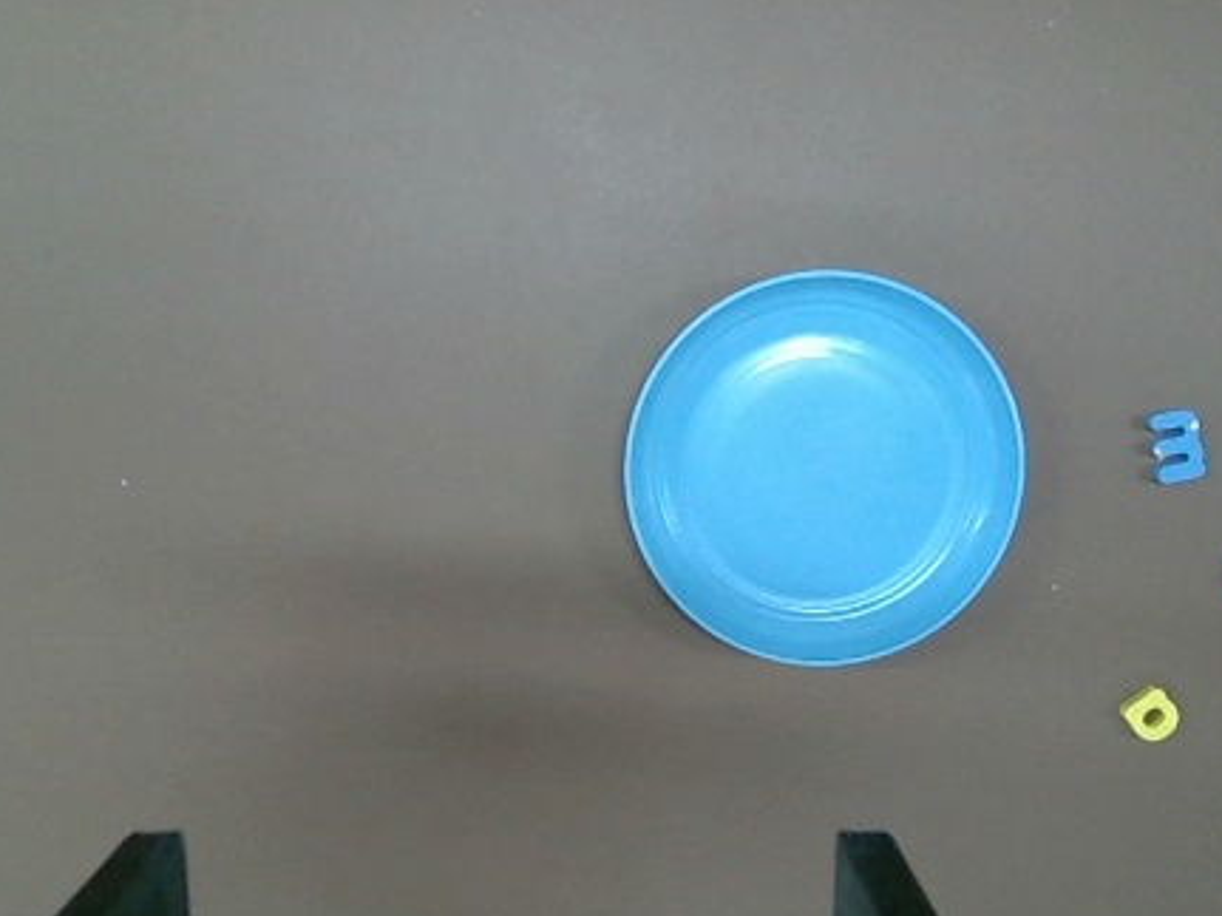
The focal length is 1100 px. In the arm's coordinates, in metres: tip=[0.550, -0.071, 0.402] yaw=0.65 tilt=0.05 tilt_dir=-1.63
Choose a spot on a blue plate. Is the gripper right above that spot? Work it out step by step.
Blue plate: at (823, 443)
Spot straight below the gripper: (591, 461)
Offset right in the image ≈ 0.118 m
Offset up in the image ≈ 0.008 m
Image right, in the arm's axes = (cos(yaw), sin(yaw)) = (cos(0.65), sin(0.65)) = (0.796, 0.605)
Image up, in the arm's axes = (-sin(yaw), cos(yaw)) = (-0.605, 0.796)
Move = offset right · image right + offset up · image up = 0.118 · (0.796, 0.605) + 0.008 · (-0.605, 0.796) = (0.089, 0.078) m
Goal = tip + move = (0.550, -0.071) + (0.089, 0.078) = (0.639, 0.007) m
Distance to move = √(0.089² + 0.078²) = 0.118 m
Lined up (within 0.02 m)? 0.118 ≥ 0.02, so no
